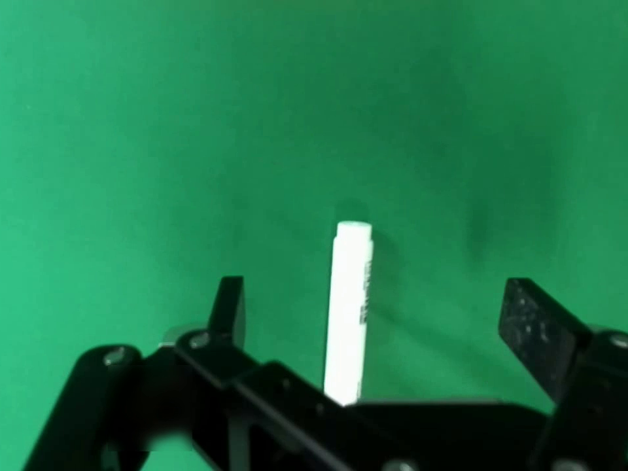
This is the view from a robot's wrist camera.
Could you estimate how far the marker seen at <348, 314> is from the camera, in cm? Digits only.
19.1

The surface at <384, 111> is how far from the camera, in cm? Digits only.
18.1

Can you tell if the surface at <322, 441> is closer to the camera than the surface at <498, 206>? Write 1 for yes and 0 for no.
1

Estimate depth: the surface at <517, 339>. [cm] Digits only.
15.4

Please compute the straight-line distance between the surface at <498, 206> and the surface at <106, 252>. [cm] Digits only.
15.7

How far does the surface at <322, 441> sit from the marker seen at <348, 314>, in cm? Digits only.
11.6

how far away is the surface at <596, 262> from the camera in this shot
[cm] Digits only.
19.5

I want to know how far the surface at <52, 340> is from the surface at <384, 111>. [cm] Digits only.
16.7

